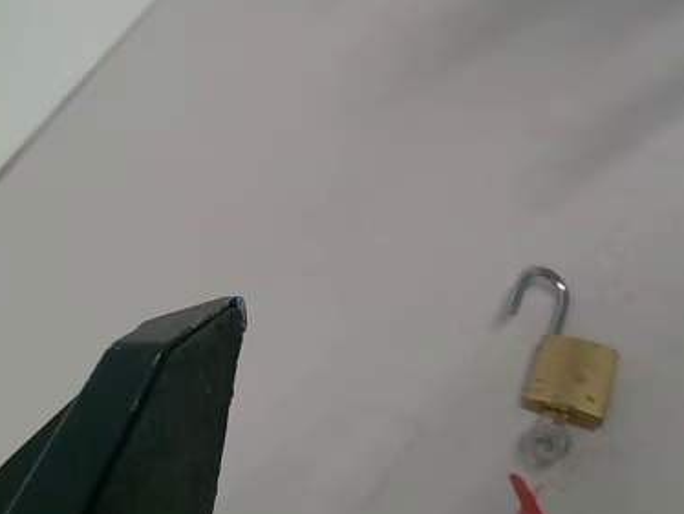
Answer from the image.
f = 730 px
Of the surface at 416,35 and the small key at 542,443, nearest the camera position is the small key at 542,443.
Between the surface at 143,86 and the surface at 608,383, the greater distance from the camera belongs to the surface at 143,86.
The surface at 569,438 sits 18.7 cm from the camera.
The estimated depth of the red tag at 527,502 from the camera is 17.7 cm.
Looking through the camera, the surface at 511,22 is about 29.9 cm away.
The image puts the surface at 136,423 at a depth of 6.8 cm.
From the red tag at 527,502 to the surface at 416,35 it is 19.8 cm.
